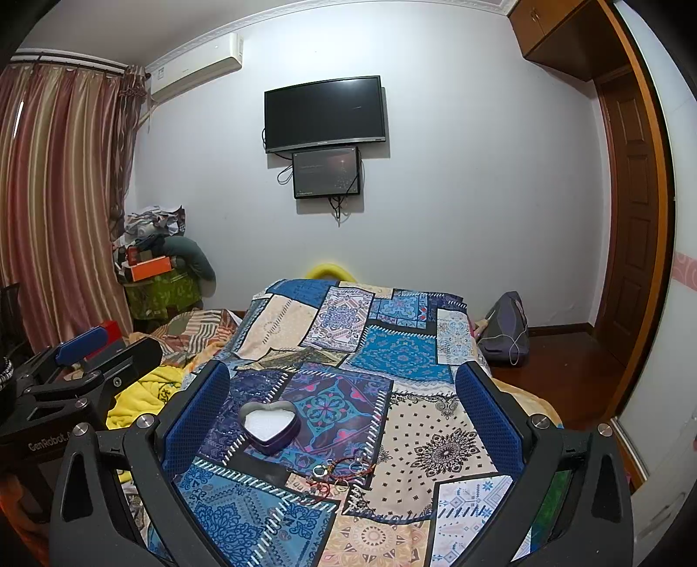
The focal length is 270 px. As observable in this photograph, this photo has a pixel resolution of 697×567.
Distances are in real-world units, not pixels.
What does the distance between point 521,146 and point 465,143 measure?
411 millimetres

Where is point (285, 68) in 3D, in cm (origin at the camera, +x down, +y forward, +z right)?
(-147.7, 133.0, -36.8)

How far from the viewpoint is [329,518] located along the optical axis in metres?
0.246

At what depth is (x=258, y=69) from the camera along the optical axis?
1349mm

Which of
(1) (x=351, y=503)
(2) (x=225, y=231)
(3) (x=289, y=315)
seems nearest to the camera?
(1) (x=351, y=503)

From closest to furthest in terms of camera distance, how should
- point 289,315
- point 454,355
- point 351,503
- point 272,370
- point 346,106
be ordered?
1. point 351,503
2. point 272,370
3. point 454,355
4. point 289,315
5. point 346,106

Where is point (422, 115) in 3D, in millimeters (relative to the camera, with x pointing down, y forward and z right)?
(-1036, 1320, 497)

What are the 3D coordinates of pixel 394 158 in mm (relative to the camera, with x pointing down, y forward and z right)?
(-766, 1436, 325)

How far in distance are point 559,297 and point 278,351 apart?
193.7 cm

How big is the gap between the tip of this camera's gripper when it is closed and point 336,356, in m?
0.544

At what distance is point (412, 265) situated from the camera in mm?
1622

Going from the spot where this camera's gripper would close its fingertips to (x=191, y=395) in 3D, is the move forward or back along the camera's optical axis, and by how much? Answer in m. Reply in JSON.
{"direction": "back", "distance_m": 0.045}

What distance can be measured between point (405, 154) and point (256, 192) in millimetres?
971

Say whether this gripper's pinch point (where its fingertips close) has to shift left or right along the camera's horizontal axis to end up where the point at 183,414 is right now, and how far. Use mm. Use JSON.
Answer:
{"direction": "left", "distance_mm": 56}

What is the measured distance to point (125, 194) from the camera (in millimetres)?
1654

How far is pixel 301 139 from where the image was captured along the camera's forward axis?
141.5cm

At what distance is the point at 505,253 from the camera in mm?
1485

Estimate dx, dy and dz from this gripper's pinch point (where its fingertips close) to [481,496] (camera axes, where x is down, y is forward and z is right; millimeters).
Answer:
(216, 89, 170)

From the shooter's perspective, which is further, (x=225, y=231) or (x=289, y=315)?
(x=225, y=231)

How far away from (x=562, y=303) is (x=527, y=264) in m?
0.485

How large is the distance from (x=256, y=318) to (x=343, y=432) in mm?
535

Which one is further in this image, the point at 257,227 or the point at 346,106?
the point at 257,227

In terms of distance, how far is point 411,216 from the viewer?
5.021ft

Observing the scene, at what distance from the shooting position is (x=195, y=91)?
56.81 inches

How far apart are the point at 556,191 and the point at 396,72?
1.299 meters

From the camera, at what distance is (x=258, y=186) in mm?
1619
